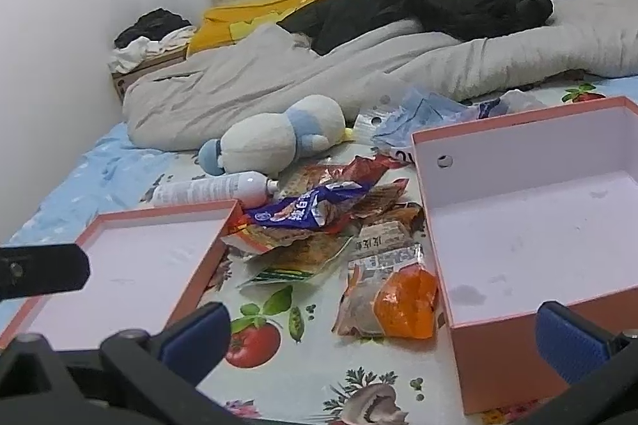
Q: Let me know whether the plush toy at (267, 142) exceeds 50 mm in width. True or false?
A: True.
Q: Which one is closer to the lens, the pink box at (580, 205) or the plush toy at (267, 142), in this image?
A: The pink box is the nearer one.
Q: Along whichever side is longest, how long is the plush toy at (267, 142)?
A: 10.5 in.
